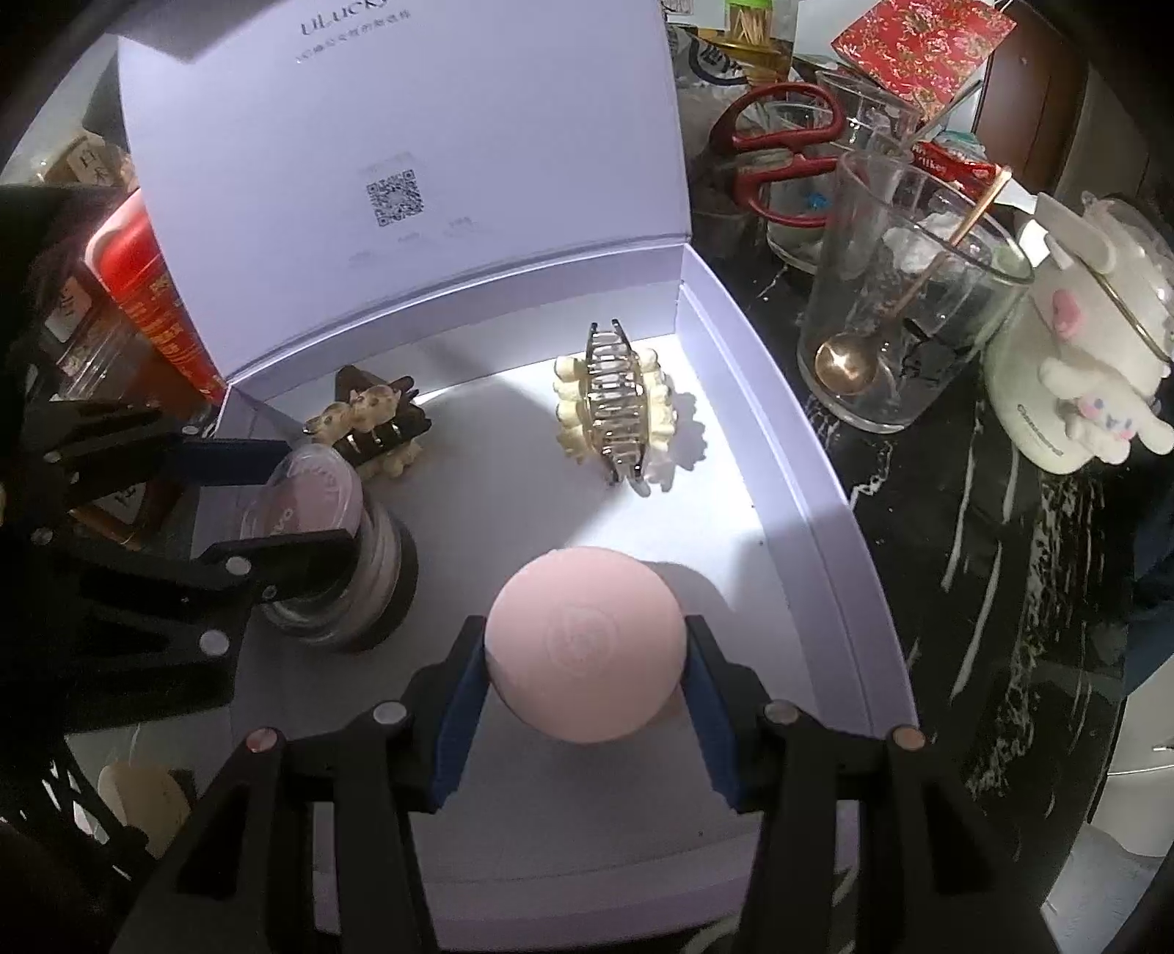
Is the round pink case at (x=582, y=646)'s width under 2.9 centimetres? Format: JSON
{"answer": false}
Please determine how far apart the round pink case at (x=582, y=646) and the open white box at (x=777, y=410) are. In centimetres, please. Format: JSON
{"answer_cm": 9.9}
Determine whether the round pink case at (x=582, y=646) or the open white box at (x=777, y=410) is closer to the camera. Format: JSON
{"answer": "round pink case"}
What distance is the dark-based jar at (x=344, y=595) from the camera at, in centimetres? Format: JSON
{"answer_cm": 13.8}
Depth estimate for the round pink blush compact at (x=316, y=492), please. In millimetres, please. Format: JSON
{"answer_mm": 146}
